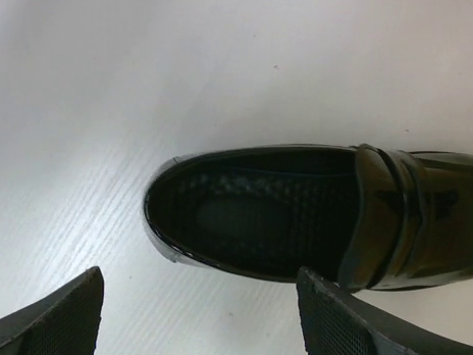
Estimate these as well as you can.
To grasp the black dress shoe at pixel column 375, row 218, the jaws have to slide right.
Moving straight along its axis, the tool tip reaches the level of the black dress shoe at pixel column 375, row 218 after 2.6 in.
